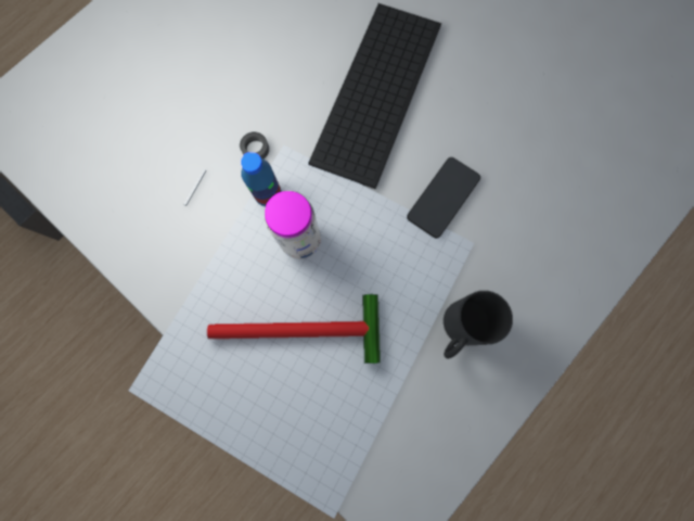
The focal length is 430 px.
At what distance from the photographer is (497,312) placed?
2.154 feet

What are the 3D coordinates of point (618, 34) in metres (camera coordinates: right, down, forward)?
(0.523, -0.435, 0.821)

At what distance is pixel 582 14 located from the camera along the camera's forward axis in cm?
83.2

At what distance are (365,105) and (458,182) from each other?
0.218 meters

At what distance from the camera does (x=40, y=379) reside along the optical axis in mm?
1558

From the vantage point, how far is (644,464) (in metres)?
1.466

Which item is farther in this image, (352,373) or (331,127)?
(331,127)

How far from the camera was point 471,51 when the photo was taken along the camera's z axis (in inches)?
32.22

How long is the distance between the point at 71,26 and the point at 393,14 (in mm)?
635

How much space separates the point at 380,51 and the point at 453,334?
53.7 cm

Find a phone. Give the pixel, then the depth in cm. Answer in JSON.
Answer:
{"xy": [444, 198], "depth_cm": 74.6}

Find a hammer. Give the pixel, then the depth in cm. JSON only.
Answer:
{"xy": [312, 329], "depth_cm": 68.5}

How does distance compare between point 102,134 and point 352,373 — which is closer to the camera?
point 352,373

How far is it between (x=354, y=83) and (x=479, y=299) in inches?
17.67

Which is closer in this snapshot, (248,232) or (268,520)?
(248,232)

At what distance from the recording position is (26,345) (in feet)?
5.197

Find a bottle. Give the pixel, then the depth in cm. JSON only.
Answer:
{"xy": [259, 178], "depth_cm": 65.5}

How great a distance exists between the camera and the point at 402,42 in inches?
31.60

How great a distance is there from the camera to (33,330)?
62.81 inches

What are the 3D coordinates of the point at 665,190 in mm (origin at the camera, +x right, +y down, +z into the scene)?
(562, -123, 754)
